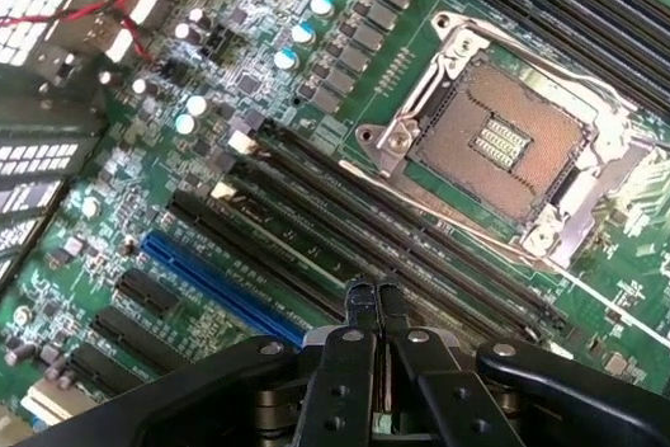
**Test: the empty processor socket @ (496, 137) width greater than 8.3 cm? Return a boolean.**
false

